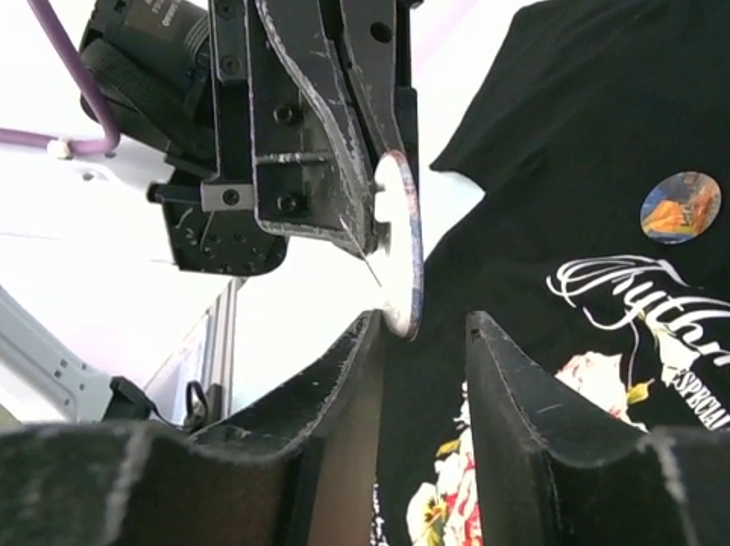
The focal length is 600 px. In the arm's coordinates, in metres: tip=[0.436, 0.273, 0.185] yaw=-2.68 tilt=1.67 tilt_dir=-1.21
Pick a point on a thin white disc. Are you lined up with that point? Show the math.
Thin white disc: pixel (399, 243)
Where the gripper would land if lowered vertically: (718, 518)
Offset right in the image ≈ 0.014 m, ignoring height (the point only appears left of the landing spot because of the viewpoint)
Offset up in the image ≈ 0.001 m
Image right, in the arm's axes = (cos(yaw), sin(yaw)) = (cos(-2.68), sin(-2.68)) = (-0.895, -0.445)
Image up, in the arm's axes = (-sin(yaw), cos(yaw)) = (0.445, -0.895)
Move = offset right × image right + offset up × image up = 0.014 × (-0.895, -0.445) + 0.001 × (0.445, -0.895) = (-0.012, -0.007) m
New position = tip + move = (0.436, 0.273) + (-0.012, -0.007) = (0.424, 0.266) m
Length of the move = √((-0.012)² + (-0.007)²) = 0.014 m
Lined up (within 0.02 m)? 0.014 < 0.02, so yes
